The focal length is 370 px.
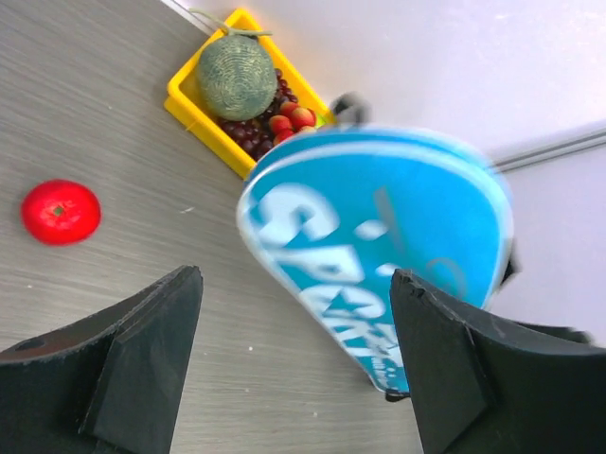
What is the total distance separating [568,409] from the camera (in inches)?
2.15

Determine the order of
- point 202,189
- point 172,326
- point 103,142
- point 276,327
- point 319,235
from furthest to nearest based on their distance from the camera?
point 276,327 > point 202,189 > point 103,142 > point 319,235 > point 172,326

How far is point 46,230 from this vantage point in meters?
0.385

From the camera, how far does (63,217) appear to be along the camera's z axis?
38.9 cm

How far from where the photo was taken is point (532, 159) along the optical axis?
0.909 meters

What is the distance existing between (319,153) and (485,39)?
1.827ft

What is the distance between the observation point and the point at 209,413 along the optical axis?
0.527 metres

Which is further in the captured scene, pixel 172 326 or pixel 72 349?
pixel 172 326

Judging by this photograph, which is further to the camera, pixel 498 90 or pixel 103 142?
pixel 498 90

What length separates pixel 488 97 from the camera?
772 mm

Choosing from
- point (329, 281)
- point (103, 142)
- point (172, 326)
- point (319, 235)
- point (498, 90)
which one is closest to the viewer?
point (172, 326)

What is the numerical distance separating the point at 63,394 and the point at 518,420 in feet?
0.272

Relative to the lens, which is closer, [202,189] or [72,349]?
[72,349]

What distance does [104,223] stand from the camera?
0.478m

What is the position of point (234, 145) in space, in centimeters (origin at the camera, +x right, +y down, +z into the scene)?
(-10.7, -12.9, 57.0)

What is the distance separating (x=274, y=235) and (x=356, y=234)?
0.257ft

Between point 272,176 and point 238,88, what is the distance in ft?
0.911

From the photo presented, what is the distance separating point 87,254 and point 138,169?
137 millimetres

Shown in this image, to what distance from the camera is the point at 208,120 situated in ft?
1.793

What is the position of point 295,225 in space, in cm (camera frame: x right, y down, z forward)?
(-0.7, -0.3, 33.7)

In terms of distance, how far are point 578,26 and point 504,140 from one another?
0.310 metres

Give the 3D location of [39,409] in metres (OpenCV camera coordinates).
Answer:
(-0.044, 0.030, 0.062)

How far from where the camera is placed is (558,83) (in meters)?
0.718
